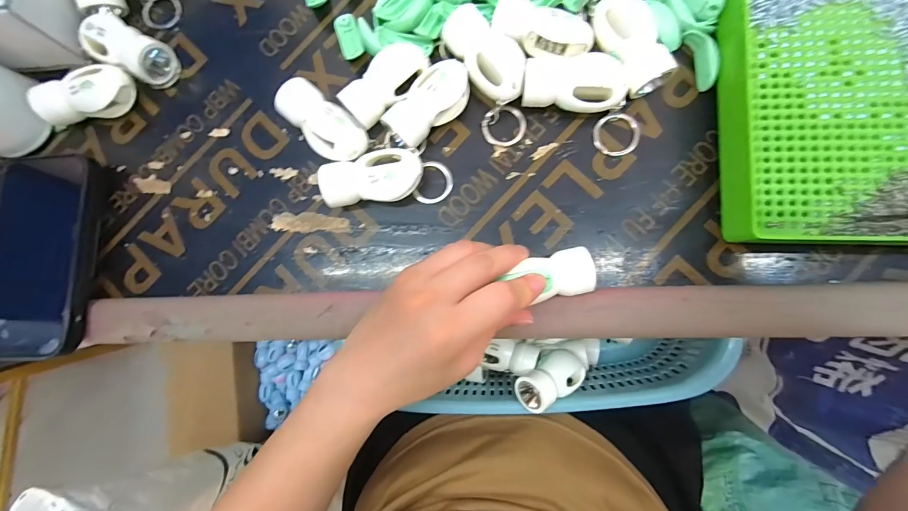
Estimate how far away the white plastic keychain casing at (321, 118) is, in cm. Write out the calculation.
Edge pixels: (282, 84), (357, 158)
Physical size ≈ 7.4 cm
Size in pixels = √((357 - 282)² + (158 - 84)²) = 105 px
Focal length ≈ 380 px
Depth = focal length · physical size / size in pixels = 380 · 7.4 / 105 = 26.8 cm
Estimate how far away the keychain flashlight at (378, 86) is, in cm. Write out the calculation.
Edge pixels: (418, 46), (351, 114)
Physical size ≈ 6.7 cm
Size in pixels = √((418 - 351)² + (114 - 46)²) = 95 px
Depth = focal length · physical size / size in pixels = 380 · 6.7 / 95 = 26.8 cm
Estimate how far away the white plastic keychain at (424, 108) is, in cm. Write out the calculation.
Edge pixels: (391, 135), (466, 67)
Physical size ≈ 7.0 cm
Size in pixels = √((466 - 391)² + (135 - 67)²) = 101 px
Depth = focal length · physical size / size in pixels = 380 · 7.0 / 101 = 26.3 cm
